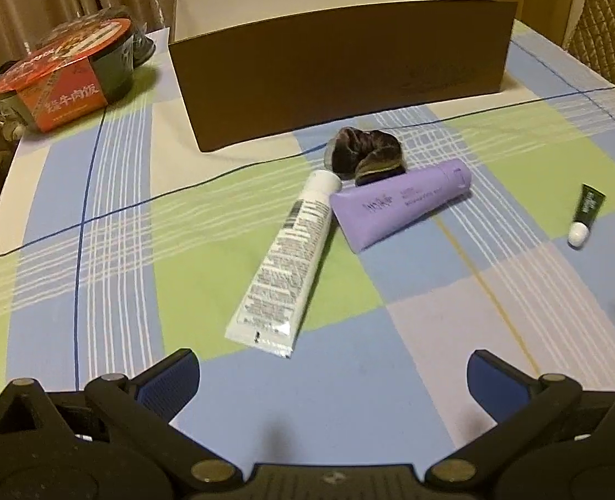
Can you measure the spot at 440,213 to the spot at 157,144? (Unit: cm) Answer: Around 29.0 cm.
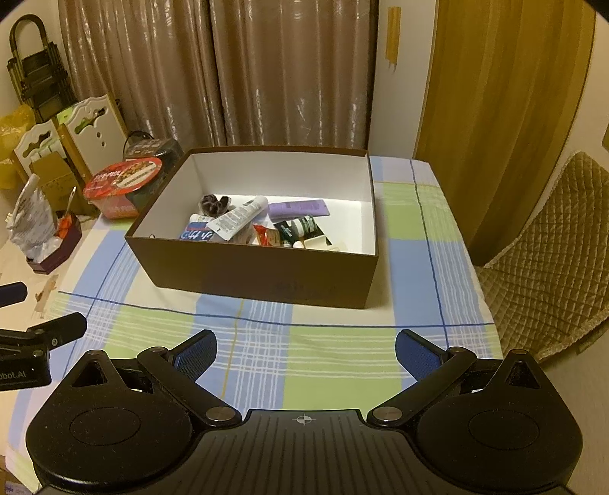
Can you measure the spot at 145,240 to the spot at 432,431? (Unit: cm) Answer: Around 38.0 cm.
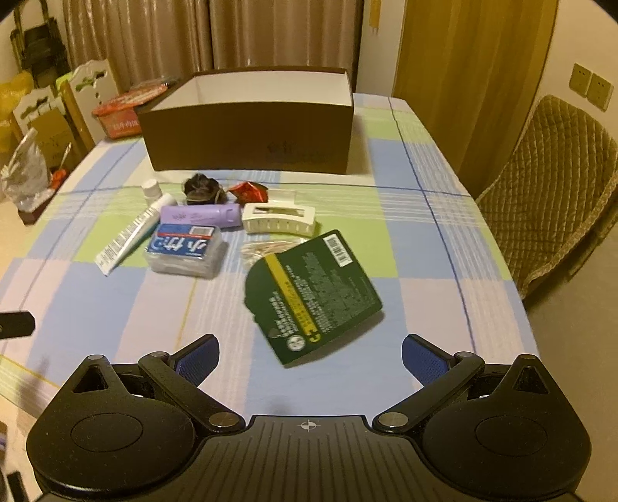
Can you measure the spot at 515,91 to the spot at 332,64? (Unit: cm) Answer: Around 101.5 cm.
